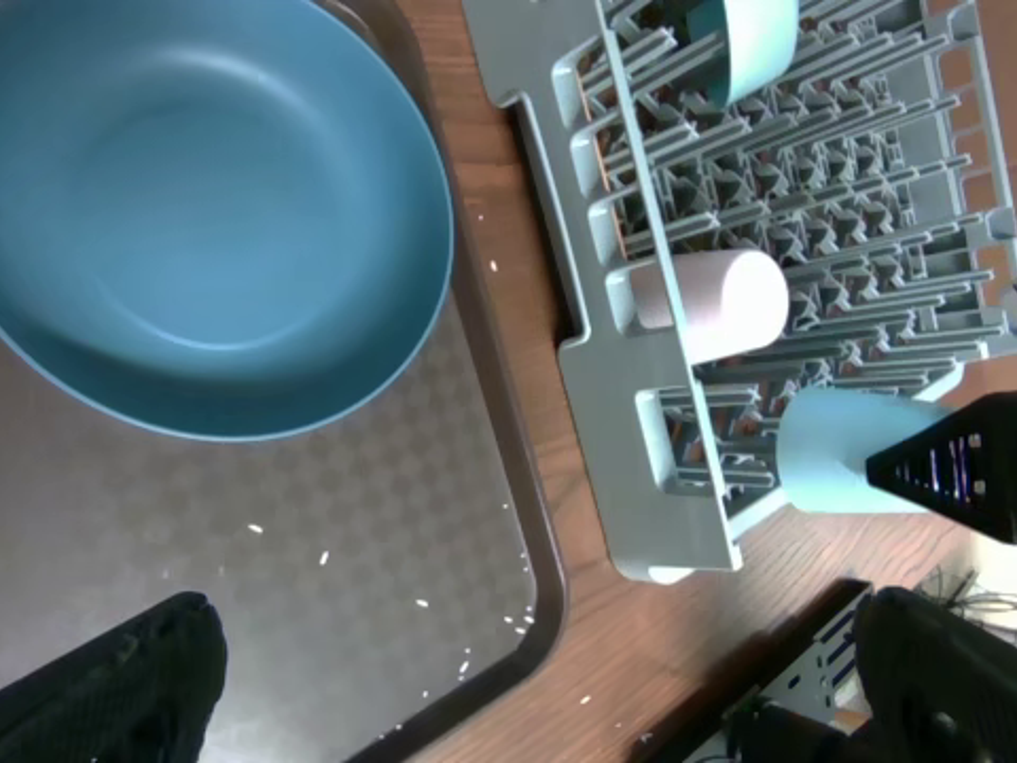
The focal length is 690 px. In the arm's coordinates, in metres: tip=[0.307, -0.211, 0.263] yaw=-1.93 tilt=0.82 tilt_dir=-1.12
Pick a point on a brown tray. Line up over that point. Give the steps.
Brown tray: at (43, 516)
Where the gripper would land: (175, 501)
Offset right in the picture: about -0.050 m
Offset up in the picture: about -0.005 m
Picture right, in the arm's axes = (cos(yaw), sin(yaw)) = (cos(-1.93), sin(-1.93)) = (-0.352, -0.936)
Picture up, in the arm's axes = (-sin(yaw), cos(yaw)) = (0.936, -0.352)
Move = offset right * picture right + offset up * picture up = -0.050 * (-0.352, -0.936) + (-0.005) * (0.936, -0.352) = (0.013, 0.049) m
Goal = tip + move = (0.307, -0.211) + (0.013, 0.049) = (0.320, -0.162) m
Length of the move = sqrt(0.013^2 + 0.049^2) = 0.051 m
Lined up before the move (within 0.02 m)? 0.051 >= 0.02, so no
